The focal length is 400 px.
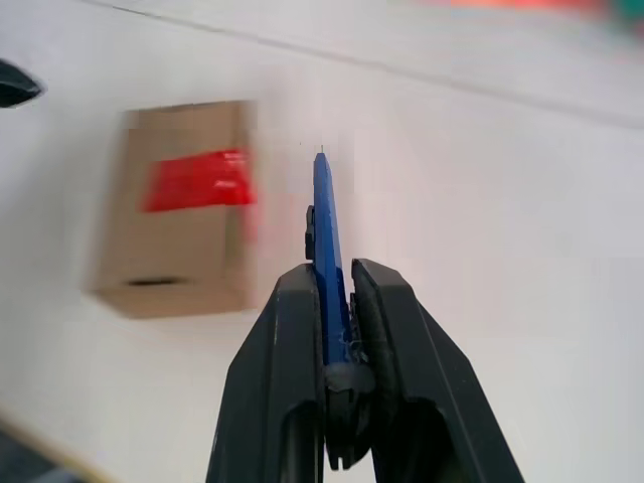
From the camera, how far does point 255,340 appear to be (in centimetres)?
6.7

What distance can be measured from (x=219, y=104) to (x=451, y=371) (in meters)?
0.263

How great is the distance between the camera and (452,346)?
0.066m

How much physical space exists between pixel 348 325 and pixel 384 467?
24 millimetres

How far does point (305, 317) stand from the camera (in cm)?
6.9

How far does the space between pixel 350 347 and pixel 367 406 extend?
0.011m

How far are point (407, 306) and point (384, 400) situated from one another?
1.8cm

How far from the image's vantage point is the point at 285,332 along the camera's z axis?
2.58 inches

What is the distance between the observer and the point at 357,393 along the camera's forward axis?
61mm

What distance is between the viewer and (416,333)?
66 mm

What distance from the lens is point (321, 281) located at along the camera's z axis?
8.3 centimetres

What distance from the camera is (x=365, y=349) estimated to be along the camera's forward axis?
7.0 cm

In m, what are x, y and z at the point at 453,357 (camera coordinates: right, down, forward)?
(0.022, 0.020, 0.063)

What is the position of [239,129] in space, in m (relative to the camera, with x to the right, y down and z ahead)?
(-0.051, -0.072, 0.266)

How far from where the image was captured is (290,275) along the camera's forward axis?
0.084m

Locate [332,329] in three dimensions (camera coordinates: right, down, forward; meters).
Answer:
(0.003, 0.017, 0.072)
